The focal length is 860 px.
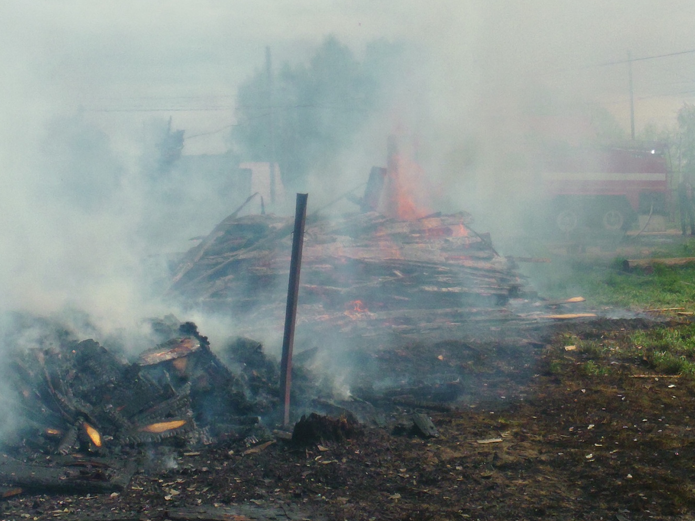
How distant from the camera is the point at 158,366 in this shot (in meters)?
7.82

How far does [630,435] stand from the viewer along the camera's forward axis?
7.14 m

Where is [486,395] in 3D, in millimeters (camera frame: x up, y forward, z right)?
(-1372, 8705, 1406)

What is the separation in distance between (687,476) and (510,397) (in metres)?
2.62

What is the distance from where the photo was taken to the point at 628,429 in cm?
730

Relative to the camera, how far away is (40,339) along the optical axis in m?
7.77

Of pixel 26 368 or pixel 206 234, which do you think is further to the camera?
pixel 206 234

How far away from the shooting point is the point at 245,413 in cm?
779

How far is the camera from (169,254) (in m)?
17.3

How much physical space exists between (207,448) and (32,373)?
5.61ft

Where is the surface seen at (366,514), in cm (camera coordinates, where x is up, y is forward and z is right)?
(-163, 548, 12)

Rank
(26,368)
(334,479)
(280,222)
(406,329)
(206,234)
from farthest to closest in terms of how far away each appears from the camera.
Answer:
(206,234) → (280,222) → (406,329) → (26,368) → (334,479)

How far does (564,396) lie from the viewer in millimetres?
8512

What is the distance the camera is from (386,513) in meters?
5.50

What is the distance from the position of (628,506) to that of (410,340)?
634 cm

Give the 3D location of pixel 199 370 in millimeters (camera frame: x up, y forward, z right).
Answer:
(-1042, 8059, -1397)

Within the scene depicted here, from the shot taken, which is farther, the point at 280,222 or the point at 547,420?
the point at 280,222

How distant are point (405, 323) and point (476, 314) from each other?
120cm

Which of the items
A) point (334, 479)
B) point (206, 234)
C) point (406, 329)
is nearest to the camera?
point (334, 479)

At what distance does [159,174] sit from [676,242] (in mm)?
14372

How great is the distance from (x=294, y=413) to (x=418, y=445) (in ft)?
4.43

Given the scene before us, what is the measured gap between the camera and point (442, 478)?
6178 mm

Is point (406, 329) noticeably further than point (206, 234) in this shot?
No
